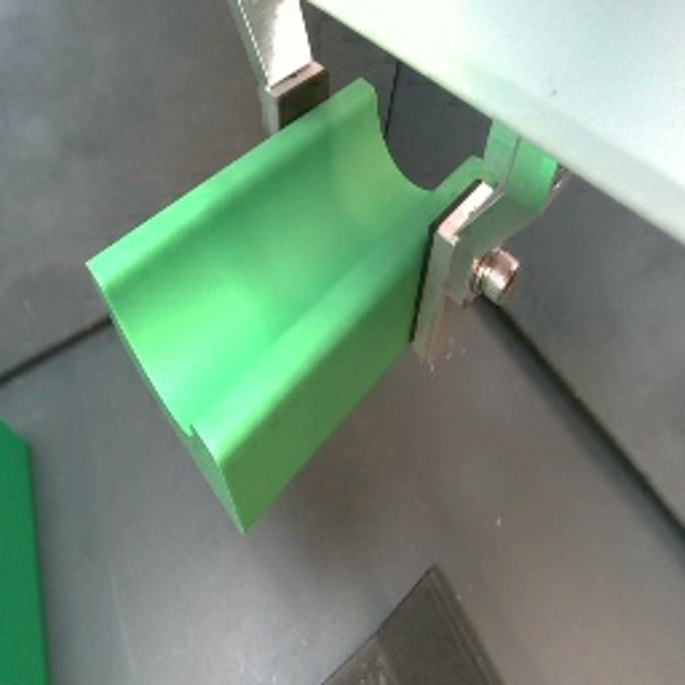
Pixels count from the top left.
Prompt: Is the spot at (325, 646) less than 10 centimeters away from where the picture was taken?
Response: No

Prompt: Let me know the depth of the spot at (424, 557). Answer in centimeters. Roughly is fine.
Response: Roughly 21 centimeters

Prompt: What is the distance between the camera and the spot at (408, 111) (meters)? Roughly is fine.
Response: Roughly 0.32 meters

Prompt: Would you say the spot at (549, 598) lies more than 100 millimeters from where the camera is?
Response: Yes

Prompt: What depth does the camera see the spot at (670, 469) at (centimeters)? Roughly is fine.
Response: Roughly 21 centimeters

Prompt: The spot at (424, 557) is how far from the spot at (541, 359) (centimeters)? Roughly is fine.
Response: Roughly 12 centimeters

